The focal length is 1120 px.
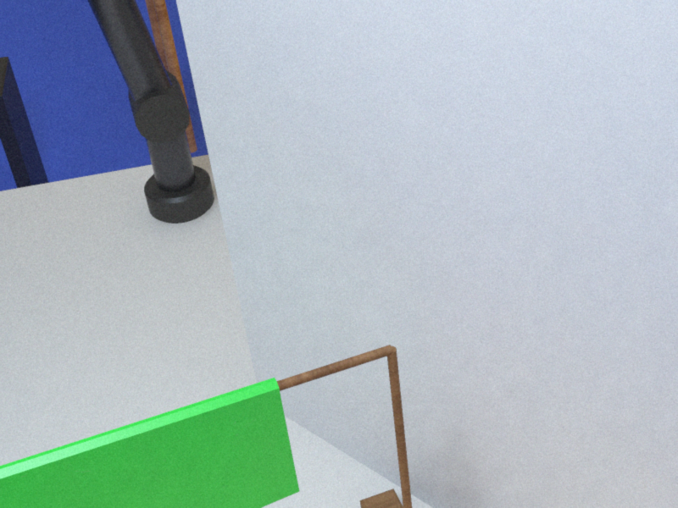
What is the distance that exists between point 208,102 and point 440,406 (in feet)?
0.93

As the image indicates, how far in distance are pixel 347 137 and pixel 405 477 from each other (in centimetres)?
24.4

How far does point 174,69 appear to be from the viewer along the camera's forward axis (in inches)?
108.29

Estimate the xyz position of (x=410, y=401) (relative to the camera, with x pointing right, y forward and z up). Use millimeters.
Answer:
(55, 853, -113)

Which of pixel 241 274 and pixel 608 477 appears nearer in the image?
pixel 608 477

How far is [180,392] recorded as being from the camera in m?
1.05

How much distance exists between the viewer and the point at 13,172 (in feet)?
8.42

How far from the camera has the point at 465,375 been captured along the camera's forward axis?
2.572ft

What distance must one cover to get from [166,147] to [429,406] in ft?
1.69

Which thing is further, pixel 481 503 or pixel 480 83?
pixel 481 503

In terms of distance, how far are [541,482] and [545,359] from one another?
0.396 ft

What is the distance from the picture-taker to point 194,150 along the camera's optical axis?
9.516 feet

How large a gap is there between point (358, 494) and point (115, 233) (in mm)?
483

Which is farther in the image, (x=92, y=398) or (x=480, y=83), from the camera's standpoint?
(x=92, y=398)

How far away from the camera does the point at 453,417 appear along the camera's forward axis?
823 mm

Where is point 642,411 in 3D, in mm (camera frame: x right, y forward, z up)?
(184, 676, -96)

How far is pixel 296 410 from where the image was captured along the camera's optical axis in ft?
3.26

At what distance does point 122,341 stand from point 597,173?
0.64 m

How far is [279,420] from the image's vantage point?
710 millimetres

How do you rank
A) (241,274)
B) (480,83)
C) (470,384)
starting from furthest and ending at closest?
(241,274)
(470,384)
(480,83)

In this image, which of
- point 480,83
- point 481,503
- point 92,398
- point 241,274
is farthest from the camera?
point 92,398

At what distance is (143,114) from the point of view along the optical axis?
1179mm

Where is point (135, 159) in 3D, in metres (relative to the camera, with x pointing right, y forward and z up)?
(-0.530, 2.905, 0.246)
